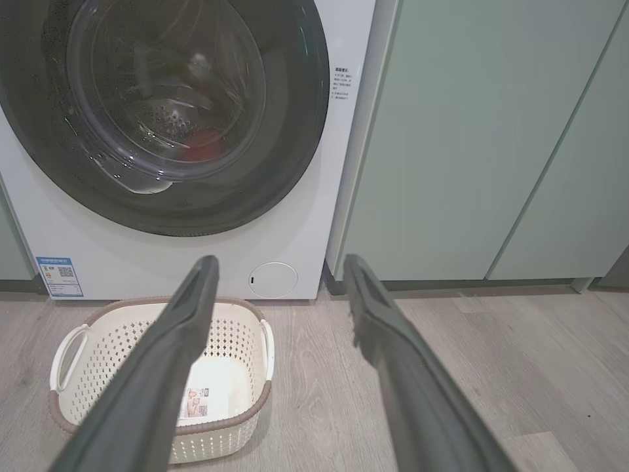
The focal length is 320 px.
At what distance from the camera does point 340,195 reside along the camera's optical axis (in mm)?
701

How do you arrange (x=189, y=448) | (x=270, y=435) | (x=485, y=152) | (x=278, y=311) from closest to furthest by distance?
(x=189, y=448)
(x=270, y=435)
(x=485, y=152)
(x=278, y=311)

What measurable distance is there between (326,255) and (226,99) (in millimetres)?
439

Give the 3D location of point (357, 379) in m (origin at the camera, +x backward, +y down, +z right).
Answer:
(-0.678, 0.296, 0.086)

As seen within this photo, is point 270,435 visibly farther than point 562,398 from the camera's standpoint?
No

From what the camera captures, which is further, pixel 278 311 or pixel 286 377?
pixel 278 311

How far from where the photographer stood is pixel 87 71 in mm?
467

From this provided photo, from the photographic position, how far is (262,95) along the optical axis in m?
0.518

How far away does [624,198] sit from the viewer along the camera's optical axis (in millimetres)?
838

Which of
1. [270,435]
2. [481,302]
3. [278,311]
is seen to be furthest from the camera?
[481,302]

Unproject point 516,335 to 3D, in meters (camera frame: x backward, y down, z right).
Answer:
(-0.866, 0.256, 0.520)

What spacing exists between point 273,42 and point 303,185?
253 mm

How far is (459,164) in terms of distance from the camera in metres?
0.675

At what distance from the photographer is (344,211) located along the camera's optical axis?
2.294 ft

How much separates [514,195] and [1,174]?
1034 millimetres

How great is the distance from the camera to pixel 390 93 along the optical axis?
56.1cm

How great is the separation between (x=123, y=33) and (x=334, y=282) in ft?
2.255

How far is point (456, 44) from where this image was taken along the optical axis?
0.536 meters

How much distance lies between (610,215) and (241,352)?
98.7cm

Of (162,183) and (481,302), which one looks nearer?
(162,183)

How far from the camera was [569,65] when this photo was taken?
60.3 centimetres

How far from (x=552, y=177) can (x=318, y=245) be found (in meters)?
0.552

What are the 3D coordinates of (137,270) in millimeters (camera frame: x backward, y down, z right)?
(-678, 75, -388)
